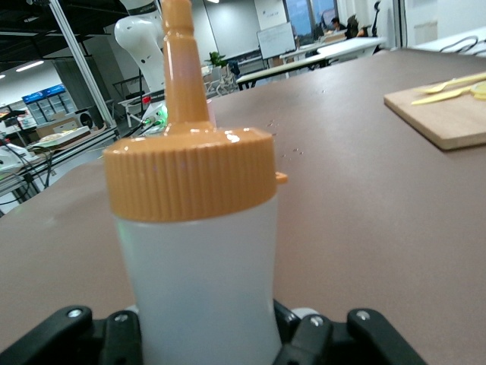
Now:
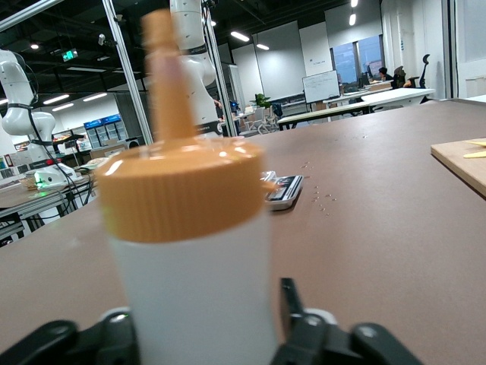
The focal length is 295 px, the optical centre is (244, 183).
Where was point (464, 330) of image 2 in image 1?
[411, 244]
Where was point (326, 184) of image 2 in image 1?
[293, 139]
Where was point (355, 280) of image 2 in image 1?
[326, 219]
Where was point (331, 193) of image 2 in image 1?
[298, 147]
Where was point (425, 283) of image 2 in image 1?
[383, 214]
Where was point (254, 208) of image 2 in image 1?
moved
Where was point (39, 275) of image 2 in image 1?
[25, 256]
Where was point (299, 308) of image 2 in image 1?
on the gripper
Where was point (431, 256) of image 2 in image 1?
[387, 192]
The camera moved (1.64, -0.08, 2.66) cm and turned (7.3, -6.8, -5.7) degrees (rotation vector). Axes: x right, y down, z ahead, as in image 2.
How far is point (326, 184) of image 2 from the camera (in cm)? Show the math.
Same point in image 1: (293, 139)
Lens distortion: small
Without the rotation = (293, 139) rotated by (-7.3, 6.8, 5.7) degrees = (332, 183)
Disparity in x = 332 - 326 = 6 px, too small to triangulate
Depth ~ 56.0 cm
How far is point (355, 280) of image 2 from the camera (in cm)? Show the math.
Same point in image 1: (326, 219)
Lens distortion: small
Without the rotation = (326, 219) rotated by (-7.3, 6.8, 5.7) degrees = (362, 271)
Disparity in y = 271 - 280 = -9 px, too small to triangulate
Depth ~ 26.6 cm
